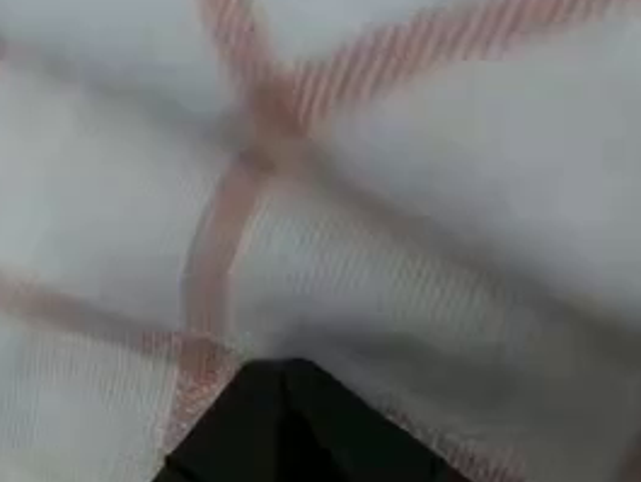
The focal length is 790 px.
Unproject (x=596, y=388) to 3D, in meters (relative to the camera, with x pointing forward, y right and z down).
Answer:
(0.099, 0.033, 0.018)

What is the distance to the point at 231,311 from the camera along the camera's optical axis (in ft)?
0.356

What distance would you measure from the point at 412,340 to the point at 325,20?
0.042 metres

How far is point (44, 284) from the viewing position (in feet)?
0.387

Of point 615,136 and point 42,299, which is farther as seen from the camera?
point 42,299

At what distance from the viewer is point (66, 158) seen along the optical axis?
0.118 m

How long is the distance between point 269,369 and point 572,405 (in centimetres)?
3.7

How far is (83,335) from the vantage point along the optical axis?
4.58 inches

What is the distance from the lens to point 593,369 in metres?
0.099

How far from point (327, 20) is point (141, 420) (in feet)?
0.203

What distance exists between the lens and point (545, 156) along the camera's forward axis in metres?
0.094

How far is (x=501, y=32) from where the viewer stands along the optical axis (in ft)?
0.311

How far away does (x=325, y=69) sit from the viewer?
0.099 m

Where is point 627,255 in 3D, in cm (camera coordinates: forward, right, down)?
(9.2, 3.4, 0.2)

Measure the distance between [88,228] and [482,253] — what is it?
5.7 cm

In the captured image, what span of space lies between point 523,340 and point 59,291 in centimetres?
6.7

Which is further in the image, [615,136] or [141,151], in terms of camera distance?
[141,151]

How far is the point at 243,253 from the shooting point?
107 millimetres

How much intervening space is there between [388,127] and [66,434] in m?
0.067

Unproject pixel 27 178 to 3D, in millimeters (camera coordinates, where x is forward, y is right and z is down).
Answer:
(120, -46, -10)
